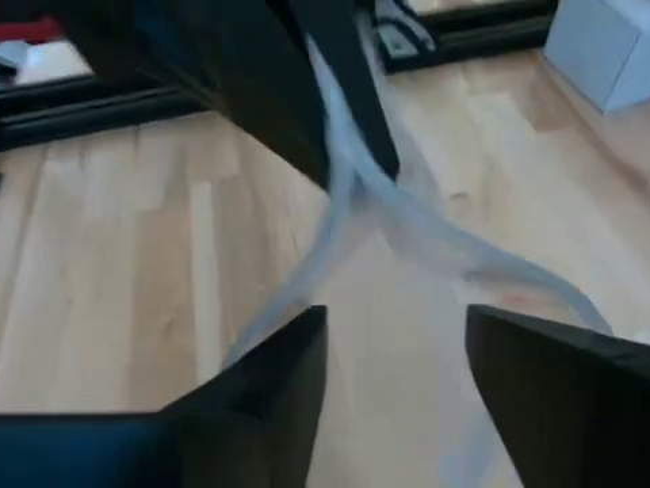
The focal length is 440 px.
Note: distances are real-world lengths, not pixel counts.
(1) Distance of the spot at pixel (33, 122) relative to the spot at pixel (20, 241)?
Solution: ~133 mm
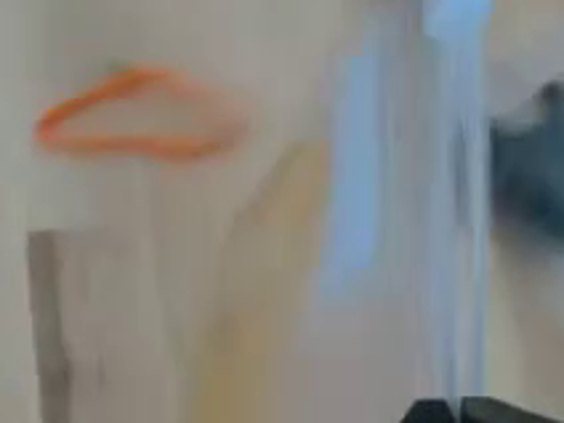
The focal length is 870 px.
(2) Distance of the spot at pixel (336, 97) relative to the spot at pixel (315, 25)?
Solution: ~34 mm
